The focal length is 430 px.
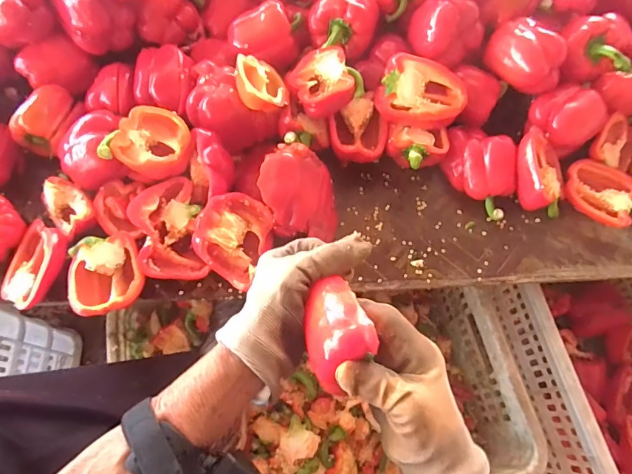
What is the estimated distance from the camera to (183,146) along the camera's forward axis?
537 millimetres

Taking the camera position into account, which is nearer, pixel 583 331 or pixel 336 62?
pixel 336 62

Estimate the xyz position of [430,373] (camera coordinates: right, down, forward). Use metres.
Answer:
(0.080, 0.095, 0.298)

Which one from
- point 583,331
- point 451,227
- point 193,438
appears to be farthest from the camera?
point 583,331

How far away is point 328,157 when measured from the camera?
0.603m

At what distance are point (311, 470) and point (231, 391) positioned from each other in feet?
1.066

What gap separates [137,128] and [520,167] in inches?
18.78

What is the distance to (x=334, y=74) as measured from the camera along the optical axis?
55.0 centimetres

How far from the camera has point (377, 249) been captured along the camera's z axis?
0.561 meters

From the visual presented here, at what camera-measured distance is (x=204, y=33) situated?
0.649 meters

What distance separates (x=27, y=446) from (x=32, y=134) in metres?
0.398

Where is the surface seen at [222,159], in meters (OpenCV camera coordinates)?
(-0.114, -0.095, 0.534)

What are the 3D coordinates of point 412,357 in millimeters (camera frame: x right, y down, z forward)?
(68, 85, 302)

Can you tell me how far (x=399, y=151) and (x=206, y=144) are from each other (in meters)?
0.250

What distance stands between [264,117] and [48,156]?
30.8 centimetres

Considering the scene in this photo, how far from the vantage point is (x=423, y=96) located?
55.2cm

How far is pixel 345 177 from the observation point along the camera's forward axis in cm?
60.0

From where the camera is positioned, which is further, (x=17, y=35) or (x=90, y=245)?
(x=17, y=35)

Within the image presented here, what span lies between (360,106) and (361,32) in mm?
99

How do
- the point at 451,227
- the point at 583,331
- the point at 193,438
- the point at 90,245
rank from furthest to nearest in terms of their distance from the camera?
the point at 583,331, the point at 451,227, the point at 90,245, the point at 193,438

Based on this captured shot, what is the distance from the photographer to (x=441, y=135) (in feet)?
1.895

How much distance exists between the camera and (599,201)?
55.3 centimetres

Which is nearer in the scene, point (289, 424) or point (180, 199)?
point (180, 199)
